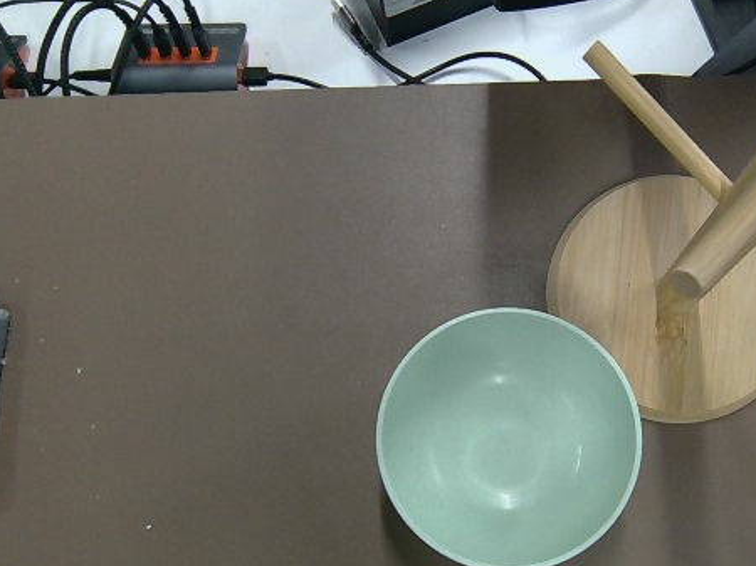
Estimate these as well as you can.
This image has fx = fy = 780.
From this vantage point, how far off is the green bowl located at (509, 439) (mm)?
440
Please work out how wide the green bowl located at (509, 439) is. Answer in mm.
135
